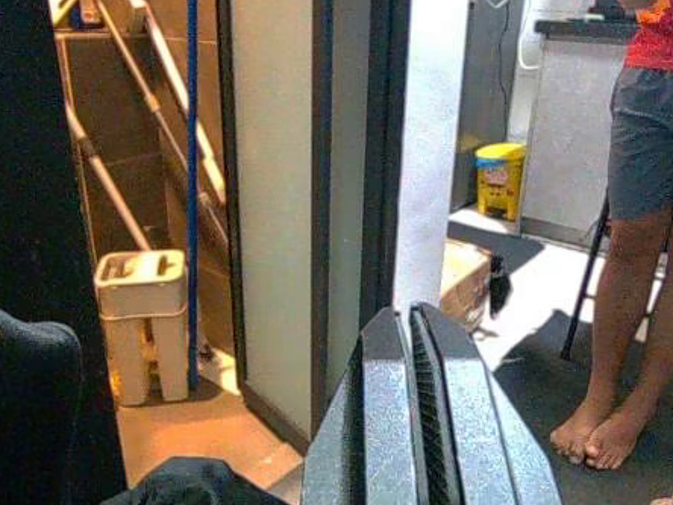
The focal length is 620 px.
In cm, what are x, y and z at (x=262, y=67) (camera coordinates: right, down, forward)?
(-11.8, -29.8, 98.2)

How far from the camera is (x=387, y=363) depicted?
0.083 meters

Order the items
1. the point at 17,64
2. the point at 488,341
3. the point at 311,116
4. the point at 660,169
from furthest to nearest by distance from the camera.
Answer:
the point at 488,341 → the point at 660,169 → the point at 311,116 → the point at 17,64

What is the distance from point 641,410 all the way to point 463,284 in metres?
0.445

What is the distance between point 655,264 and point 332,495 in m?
1.289

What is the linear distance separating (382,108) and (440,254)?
0.370 metres

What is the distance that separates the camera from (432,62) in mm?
1055

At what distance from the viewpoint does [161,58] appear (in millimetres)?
1250

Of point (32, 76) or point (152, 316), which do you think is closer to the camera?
point (32, 76)

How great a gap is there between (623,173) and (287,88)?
673mm

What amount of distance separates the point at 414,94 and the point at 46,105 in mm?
767

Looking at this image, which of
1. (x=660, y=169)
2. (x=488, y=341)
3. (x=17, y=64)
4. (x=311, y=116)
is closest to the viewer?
(x=17, y=64)

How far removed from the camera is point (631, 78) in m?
1.122

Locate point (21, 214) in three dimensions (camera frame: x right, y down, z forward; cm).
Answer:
(-18.9, -2.3, 37.0)

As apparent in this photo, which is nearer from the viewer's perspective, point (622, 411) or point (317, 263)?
point (317, 263)

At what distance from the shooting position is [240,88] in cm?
102.8

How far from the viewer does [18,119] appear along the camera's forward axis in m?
0.354

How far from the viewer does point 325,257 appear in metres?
0.981

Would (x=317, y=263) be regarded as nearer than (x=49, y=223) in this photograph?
No

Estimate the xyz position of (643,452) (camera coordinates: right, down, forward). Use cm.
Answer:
(60.3, 39.2, 119.4)

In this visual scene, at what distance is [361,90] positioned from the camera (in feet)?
3.279

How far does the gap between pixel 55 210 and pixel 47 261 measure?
0.034m

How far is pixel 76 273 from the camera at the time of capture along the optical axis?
0.406m
